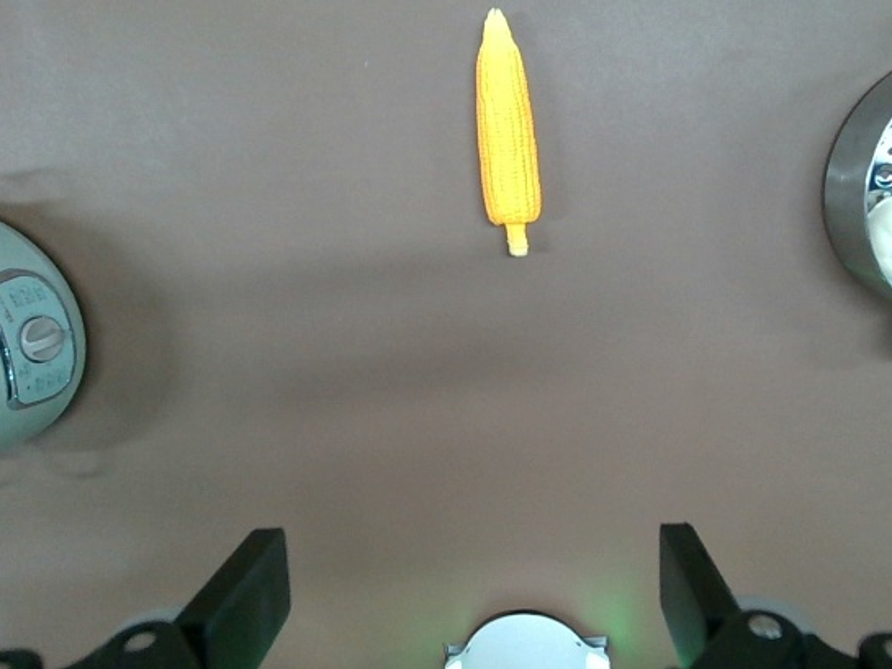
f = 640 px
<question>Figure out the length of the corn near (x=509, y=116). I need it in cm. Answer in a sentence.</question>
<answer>The maximum extent of the corn near (x=509, y=116) is roughly 21.2 cm.</answer>
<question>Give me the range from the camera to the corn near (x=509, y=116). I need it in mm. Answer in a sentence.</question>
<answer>Seen from the camera, the corn near (x=509, y=116) lies at a depth of 535 mm.</answer>
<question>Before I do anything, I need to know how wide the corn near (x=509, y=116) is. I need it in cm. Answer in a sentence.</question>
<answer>The true width of the corn near (x=509, y=116) is 4.9 cm.</answer>
